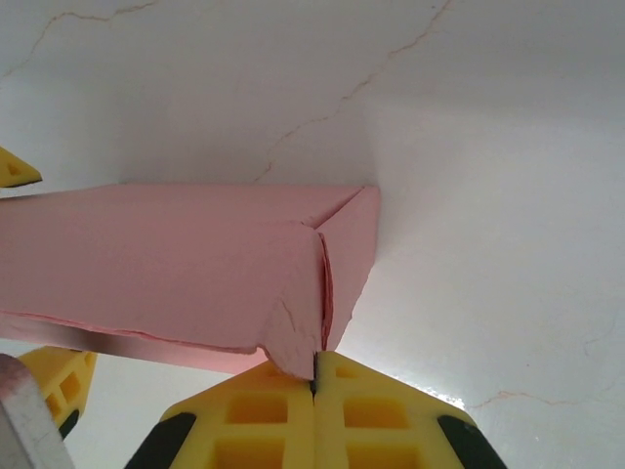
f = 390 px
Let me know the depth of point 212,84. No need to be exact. 20 cm.
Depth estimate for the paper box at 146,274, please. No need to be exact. 9 cm.
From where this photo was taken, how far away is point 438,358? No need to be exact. 19 cm.
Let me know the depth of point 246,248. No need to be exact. 10 cm.
